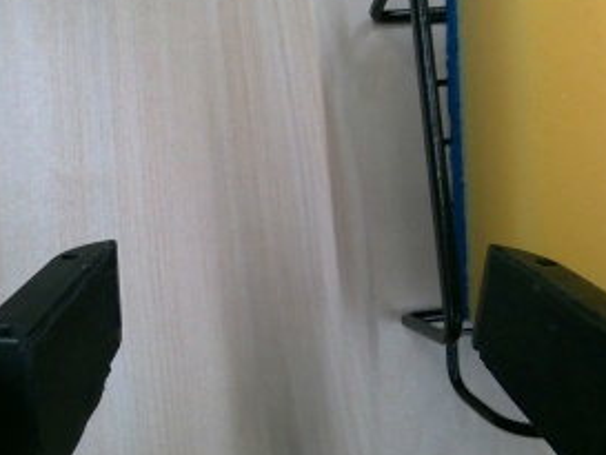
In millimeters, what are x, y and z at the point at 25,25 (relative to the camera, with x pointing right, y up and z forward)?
(-96, 70, 158)

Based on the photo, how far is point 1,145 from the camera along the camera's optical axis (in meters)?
0.15

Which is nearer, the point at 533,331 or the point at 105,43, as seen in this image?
the point at 533,331

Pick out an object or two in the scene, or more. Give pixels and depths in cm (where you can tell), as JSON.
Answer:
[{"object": "sponge", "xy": [591, 134], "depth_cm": 11.3}, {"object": "rack wire", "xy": [433, 134]}]

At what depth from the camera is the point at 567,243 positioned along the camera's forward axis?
4.47 inches

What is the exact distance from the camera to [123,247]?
6.26 inches

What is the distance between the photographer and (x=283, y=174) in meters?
0.17

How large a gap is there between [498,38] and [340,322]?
0.319 ft

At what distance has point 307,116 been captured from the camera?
170 millimetres

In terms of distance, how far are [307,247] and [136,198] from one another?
0.06 m

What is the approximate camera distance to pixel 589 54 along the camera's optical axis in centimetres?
11.3

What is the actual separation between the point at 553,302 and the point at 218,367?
11.3 cm

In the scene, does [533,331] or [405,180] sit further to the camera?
[405,180]

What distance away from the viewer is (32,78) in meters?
0.16

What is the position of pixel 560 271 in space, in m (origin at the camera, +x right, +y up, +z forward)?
(0.042, -0.007, 0.085)

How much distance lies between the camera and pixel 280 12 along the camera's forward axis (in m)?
0.17

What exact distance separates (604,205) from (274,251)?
9.4cm

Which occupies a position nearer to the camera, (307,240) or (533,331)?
(533,331)
